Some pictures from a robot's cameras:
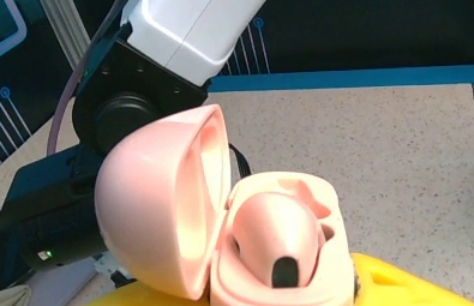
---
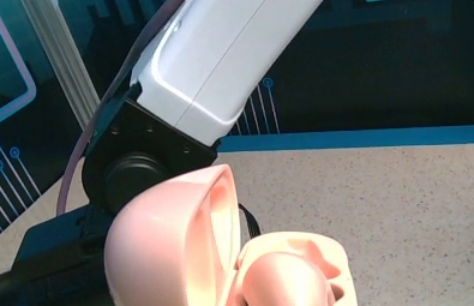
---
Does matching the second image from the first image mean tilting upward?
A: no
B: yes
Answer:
B
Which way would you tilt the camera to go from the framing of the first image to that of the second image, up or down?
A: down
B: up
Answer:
B
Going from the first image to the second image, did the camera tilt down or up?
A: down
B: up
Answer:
B
